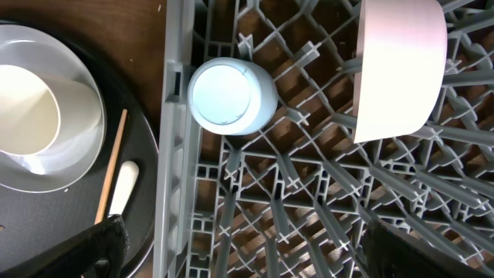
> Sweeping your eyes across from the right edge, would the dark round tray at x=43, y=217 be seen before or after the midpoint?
after
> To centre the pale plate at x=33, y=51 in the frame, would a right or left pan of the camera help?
left
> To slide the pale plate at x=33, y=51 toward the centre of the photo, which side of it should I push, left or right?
left
